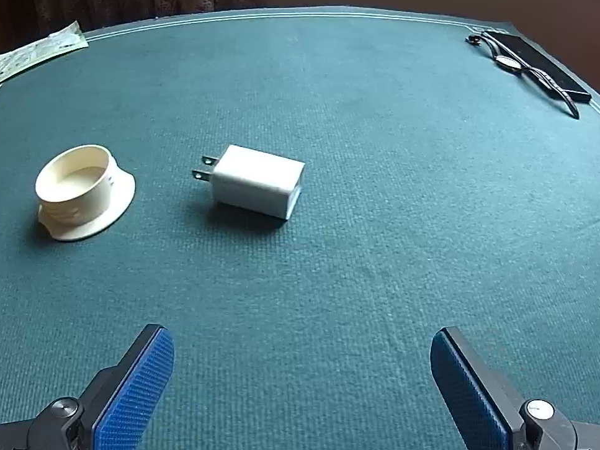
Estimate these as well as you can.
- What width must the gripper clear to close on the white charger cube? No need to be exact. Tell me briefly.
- Maybe 31 mm.
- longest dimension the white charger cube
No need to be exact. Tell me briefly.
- Probably 47 mm.
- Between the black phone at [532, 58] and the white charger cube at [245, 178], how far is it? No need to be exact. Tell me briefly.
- Close to 417 mm.
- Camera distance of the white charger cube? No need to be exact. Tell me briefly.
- Estimated at 189 mm.
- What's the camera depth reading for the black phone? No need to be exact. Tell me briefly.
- The depth is 381 mm.
